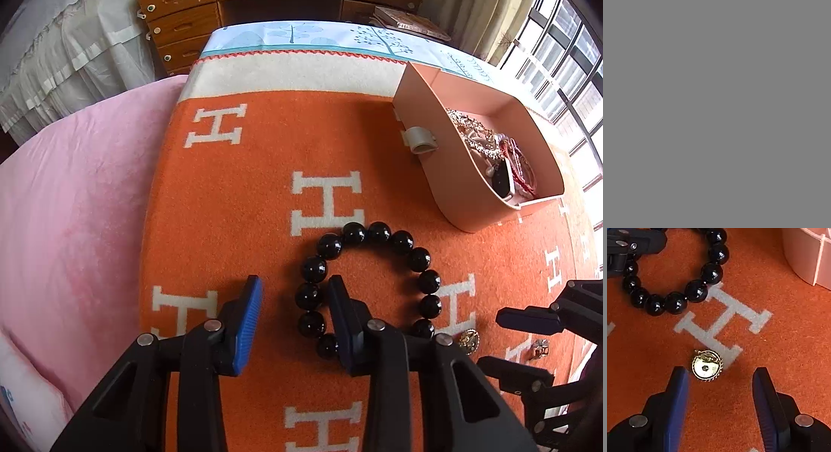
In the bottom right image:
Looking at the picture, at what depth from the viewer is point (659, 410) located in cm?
8.5

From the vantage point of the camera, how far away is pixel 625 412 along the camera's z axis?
0.512 feet

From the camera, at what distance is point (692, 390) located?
0.487ft

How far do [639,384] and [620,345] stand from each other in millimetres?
34

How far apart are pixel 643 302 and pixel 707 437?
0.099 meters

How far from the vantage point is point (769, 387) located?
0.099 m

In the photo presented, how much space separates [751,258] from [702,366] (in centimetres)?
8.0

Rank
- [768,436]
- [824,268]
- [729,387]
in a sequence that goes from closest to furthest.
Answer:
[768,436], [824,268], [729,387]

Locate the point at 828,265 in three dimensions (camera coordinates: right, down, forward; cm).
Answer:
(5.9, -3.9, 11.7)

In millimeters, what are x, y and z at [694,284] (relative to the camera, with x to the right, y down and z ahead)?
(-16, -35, 153)

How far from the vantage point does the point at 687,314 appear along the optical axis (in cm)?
16.2

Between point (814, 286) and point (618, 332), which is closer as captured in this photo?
point (814, 286)

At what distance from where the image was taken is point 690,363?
0.502 ft

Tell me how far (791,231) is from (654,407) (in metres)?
0.107

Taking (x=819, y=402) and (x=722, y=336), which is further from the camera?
(x=722, y=336)

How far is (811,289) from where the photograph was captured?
0.145 meters

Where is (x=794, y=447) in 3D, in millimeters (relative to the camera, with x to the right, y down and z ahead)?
(24, 36, 72)

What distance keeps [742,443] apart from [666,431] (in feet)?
0.234

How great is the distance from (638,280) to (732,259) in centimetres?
7.2

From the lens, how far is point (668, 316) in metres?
0.165

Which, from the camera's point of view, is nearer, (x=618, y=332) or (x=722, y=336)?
(x=722, y=336)

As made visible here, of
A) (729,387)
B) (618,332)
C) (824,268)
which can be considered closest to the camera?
(824,268)

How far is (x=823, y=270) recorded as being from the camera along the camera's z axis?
0.125 meters
